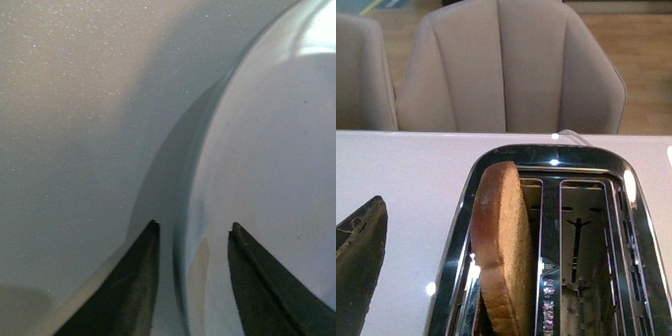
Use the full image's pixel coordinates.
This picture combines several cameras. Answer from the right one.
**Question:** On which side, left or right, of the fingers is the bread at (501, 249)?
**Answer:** left

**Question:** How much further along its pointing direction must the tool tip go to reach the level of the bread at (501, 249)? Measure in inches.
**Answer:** 3.8 inches

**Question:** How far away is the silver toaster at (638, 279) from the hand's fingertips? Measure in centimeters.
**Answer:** 19.5 centimeters

